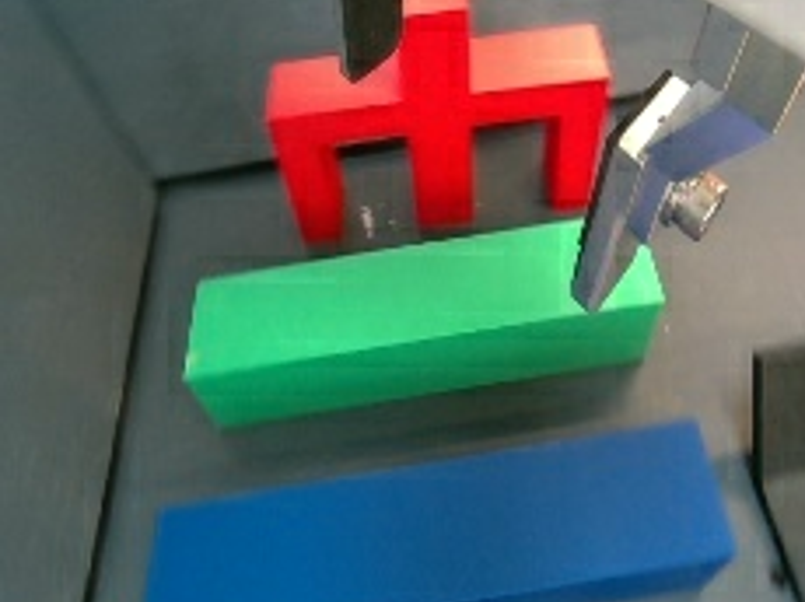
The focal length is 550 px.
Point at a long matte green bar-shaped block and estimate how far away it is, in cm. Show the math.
Location: (348, 330)
Opposite edges: (186, 357), (656, 281)
Size in pixels = sqrt((656 - 186)^2 + (357 - 281)^2) = 476 px
Actual size: about 19.8 cm
Distance from the camera = focal length * actual size / size in pixels = 550 * 19.8 / 476 = 22.9 cm
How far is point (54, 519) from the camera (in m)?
0.217
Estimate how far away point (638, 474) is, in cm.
19.3
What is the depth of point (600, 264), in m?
0.137
